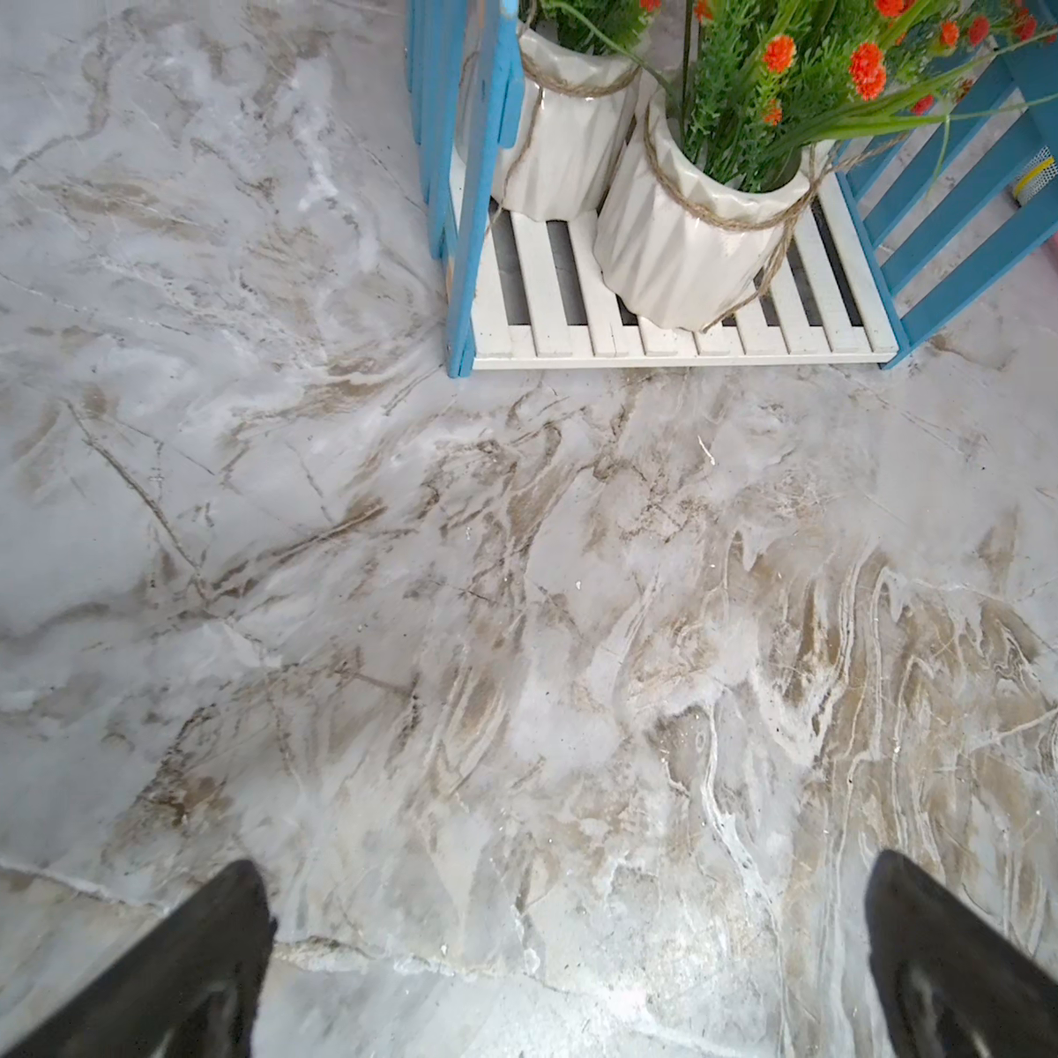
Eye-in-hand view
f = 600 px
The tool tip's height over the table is 0.166 m.
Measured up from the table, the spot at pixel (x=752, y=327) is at 0.018 m.
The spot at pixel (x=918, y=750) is 0.000 m above the table.
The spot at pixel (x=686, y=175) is 0.087 m above the table.
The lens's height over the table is 0.269 m.
